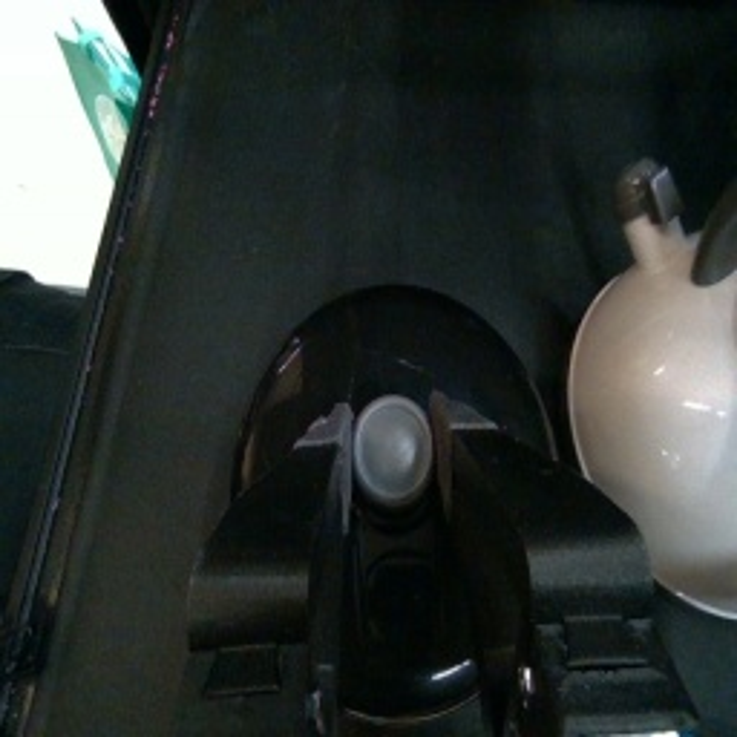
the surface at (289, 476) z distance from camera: 9.8 centimetres
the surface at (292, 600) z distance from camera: 7.0 centimetres
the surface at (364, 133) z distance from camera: 30.0 centimetres
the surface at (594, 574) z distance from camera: 7.0 centimetres
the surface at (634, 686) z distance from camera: 6.4 centimetres
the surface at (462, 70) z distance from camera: 31.6 centimetres
